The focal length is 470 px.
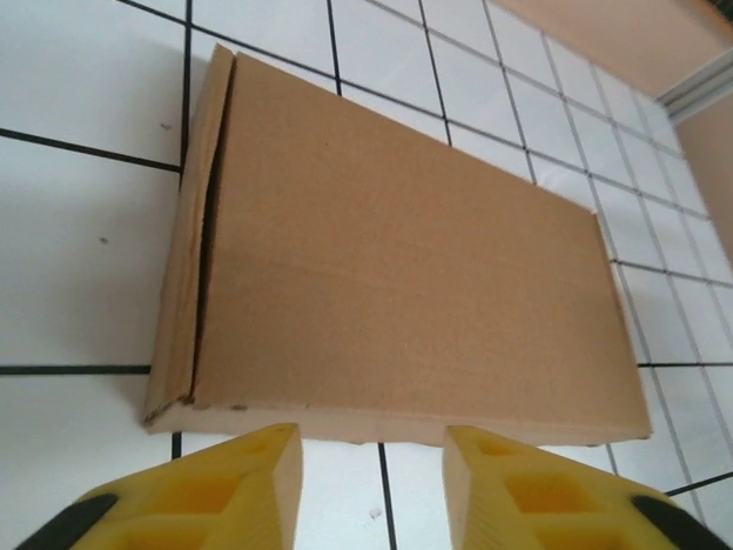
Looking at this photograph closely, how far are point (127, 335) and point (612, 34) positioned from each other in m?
0.695

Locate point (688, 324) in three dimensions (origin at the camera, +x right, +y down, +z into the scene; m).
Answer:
(0.337, 0.052, 0.482)

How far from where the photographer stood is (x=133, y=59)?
240mm

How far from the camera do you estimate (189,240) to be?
0.168 m

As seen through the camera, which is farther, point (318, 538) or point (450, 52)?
point (450, 52)

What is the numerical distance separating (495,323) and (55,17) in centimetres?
26.5

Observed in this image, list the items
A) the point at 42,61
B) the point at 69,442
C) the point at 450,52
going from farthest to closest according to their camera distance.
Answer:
the point at 450,52 → the point at 42,61 → the point at 69,442

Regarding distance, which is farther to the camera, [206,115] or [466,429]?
[206,115]

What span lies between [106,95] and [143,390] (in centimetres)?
14.4

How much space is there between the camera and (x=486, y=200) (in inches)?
10.73

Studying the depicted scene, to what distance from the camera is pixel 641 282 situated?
0.459m

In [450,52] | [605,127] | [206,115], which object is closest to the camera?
[206,115]

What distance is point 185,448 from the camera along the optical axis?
188 mm

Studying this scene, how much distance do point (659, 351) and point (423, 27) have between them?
1.197 feet

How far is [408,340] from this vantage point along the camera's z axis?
0.666 ft

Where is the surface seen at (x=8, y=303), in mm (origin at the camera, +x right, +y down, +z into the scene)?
(-135, 11, 173)

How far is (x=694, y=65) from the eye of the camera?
694 mm

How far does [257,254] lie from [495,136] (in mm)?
298

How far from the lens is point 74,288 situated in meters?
0.187

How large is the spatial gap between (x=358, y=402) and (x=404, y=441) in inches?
2.86

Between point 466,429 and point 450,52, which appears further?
point 450,52

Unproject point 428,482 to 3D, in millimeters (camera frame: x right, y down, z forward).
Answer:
(33, 109, 244)

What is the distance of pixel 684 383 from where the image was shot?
43.2 cm
